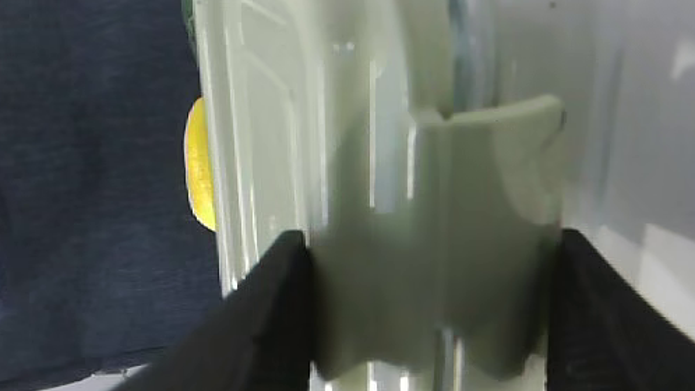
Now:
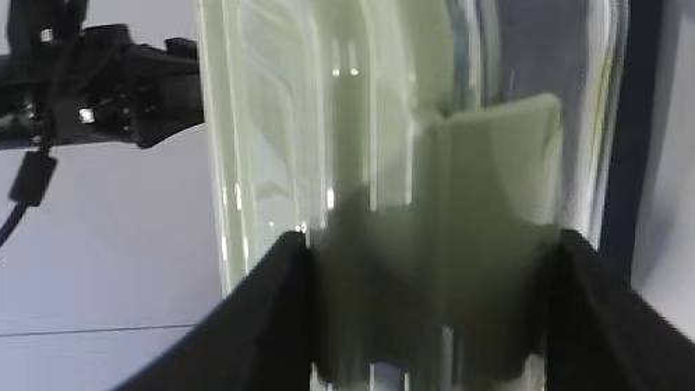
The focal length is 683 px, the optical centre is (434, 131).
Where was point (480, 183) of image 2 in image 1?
moved
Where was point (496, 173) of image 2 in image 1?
moved
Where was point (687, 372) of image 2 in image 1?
on the gripper
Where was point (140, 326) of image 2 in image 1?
out of view
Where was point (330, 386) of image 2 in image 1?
moved
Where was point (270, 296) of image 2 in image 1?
on the gripper
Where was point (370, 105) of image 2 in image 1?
moved
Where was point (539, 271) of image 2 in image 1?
on the gripper
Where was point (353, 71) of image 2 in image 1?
moved
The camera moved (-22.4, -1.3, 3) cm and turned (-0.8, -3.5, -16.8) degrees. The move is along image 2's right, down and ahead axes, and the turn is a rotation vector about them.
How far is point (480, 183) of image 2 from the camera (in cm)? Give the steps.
Same point in image 1: it moved, so can't triangulate
Depth ≈ 8.9 cm
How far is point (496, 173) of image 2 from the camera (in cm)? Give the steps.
Same point in image 1: it moved, so can't triangulate
Depth ≈ 9.0 cm
